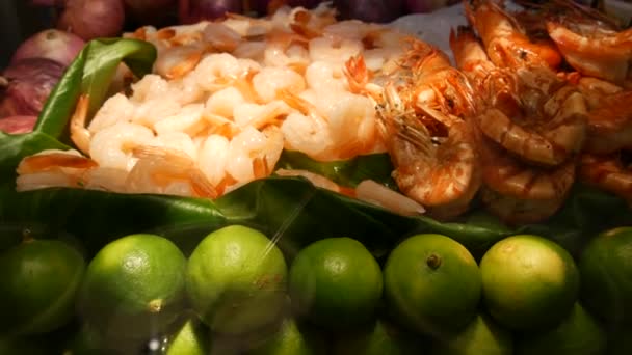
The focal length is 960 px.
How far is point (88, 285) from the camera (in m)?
0.436
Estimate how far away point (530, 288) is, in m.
0.446
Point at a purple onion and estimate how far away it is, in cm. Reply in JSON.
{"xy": [50, 47], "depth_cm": 67.5}
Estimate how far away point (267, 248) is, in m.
0.445
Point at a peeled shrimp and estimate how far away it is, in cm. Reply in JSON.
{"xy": [167, 173], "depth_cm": 50.3}
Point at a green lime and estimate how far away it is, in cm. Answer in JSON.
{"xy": [134, 287], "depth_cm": 43.3}
